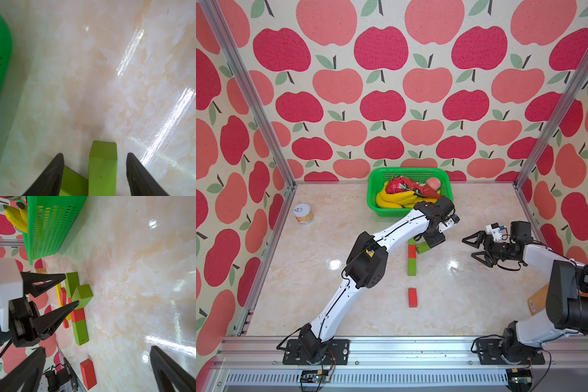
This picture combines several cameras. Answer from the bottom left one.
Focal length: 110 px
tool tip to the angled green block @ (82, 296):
14.8 cm
